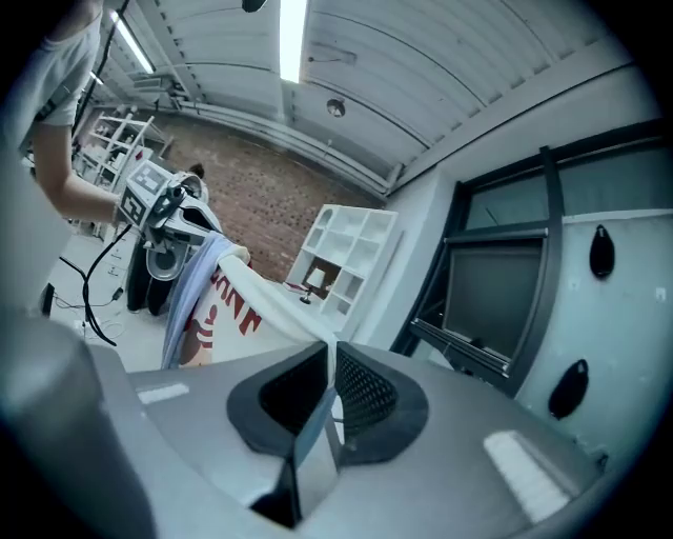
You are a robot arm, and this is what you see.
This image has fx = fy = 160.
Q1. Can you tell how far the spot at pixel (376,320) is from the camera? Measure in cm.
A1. It's roughly 122.0 centimetres from the lens.

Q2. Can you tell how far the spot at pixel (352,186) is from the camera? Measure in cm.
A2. It's roughly 224.1 centimetres from the lens.

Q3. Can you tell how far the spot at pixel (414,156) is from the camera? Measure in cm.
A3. It's roughly 165.0 centimetres from the lens.

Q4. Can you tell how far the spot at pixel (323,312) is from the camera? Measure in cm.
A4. It's roughly 145.1 centimetres from the lens.

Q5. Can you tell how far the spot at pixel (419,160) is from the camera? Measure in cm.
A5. It's roughly 160.3 centimetres from the lens.

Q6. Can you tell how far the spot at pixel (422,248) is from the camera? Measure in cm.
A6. It's roughly 125.0 centimetres from the lens.

